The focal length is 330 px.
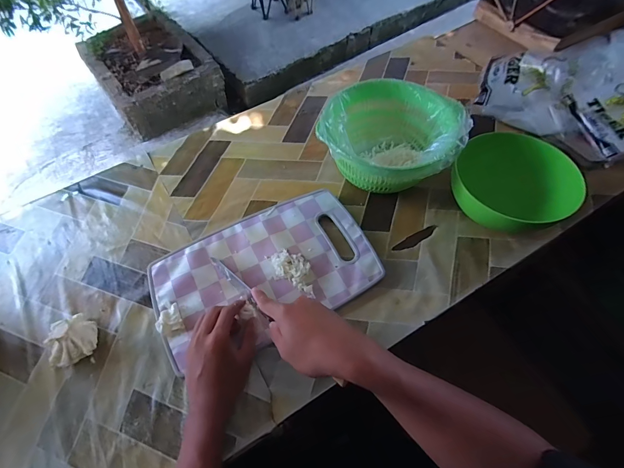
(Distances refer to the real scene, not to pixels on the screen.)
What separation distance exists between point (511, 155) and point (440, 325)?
730 millimetres

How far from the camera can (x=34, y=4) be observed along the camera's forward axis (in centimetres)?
166.4

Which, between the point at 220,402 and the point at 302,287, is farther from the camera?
the point at 302,287

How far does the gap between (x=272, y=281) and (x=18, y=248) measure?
48.4cm

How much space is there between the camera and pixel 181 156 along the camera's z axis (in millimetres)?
686

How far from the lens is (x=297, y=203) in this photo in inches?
23.65

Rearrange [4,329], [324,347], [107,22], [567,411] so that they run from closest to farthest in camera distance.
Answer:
[324,347] → [4,329] → [567,411] → [107,22]

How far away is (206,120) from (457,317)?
6.394ft

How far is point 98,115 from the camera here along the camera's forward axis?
2169mm

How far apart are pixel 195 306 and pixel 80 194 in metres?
0.373

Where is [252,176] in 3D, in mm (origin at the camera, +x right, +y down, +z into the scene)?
(-123, -117, 657)

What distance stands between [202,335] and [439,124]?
1.701 feet

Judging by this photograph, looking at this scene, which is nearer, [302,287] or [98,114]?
[302,287]

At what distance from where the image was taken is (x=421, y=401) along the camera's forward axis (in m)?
0.348

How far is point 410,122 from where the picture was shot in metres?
0.646

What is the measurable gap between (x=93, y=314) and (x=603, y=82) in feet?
3.516

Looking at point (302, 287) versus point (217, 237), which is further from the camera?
point (217, 237)

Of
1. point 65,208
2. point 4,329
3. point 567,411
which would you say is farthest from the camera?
point 567,411

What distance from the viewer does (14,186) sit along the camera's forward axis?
189.6 centimetres

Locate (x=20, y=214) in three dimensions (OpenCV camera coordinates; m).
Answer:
(-0.575, -0.038, 0.604)

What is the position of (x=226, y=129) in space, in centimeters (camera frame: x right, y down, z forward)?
(-19.6, -23.6, 72.8)

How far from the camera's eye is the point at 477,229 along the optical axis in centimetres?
58.5

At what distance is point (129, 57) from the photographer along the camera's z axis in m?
2.175
